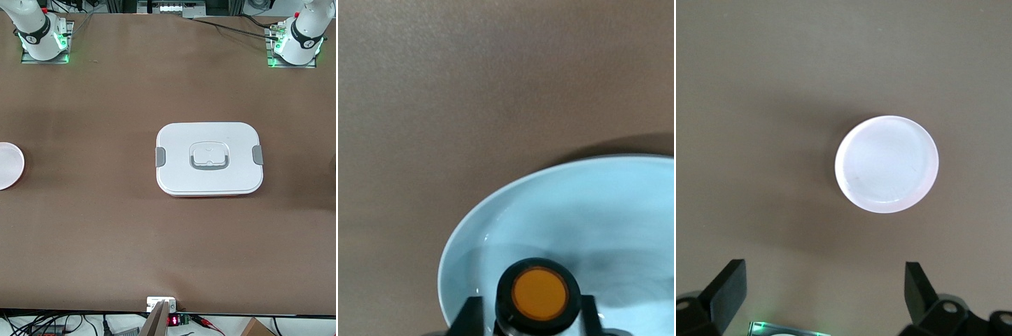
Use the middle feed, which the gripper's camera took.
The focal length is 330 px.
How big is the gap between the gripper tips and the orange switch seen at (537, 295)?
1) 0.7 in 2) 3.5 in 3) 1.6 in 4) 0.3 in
3
